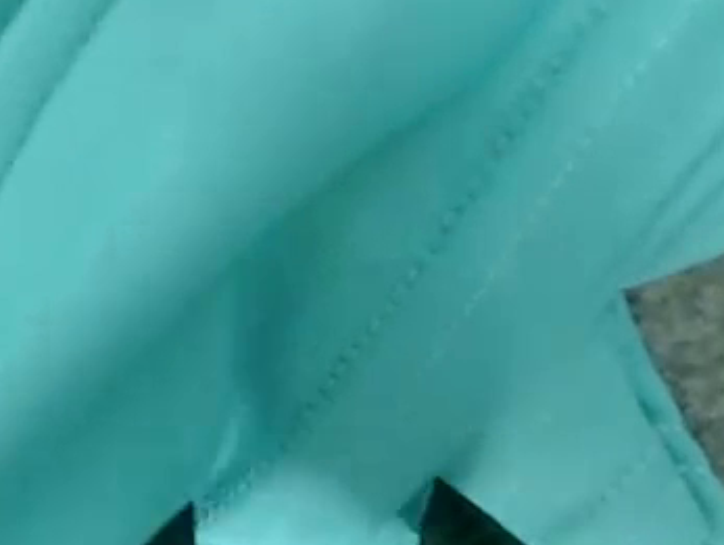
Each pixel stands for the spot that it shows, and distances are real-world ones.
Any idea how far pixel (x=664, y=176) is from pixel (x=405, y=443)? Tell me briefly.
distance from pixel (x=664, y=176) to pixel (x=405, y=443) is roughly 4.3 cm
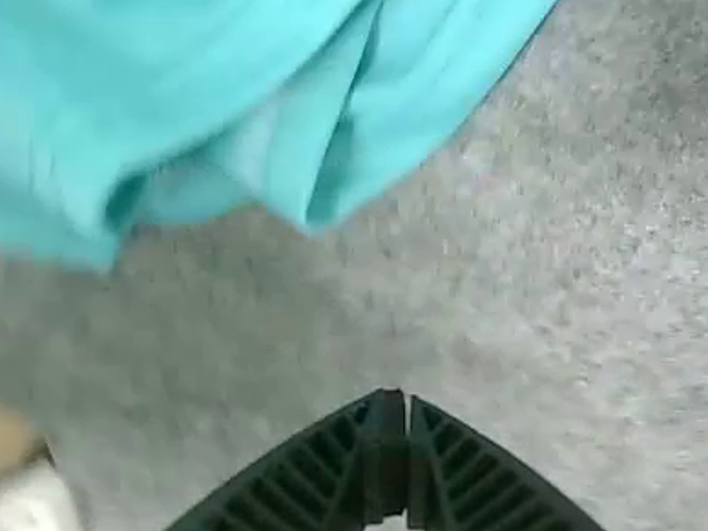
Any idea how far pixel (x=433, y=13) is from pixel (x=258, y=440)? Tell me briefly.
distance from pixel (x=433, y=13) to pixel (x=258, y=440) is roughly 12.4 cm
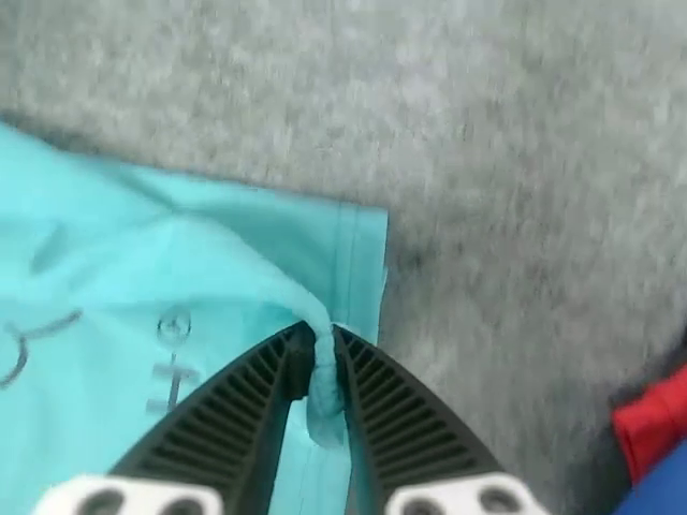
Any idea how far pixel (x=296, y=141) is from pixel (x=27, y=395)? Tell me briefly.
distance from pixel (x=296, y=141) to pixel (x=27, y=395) is roughly 13.0 cm
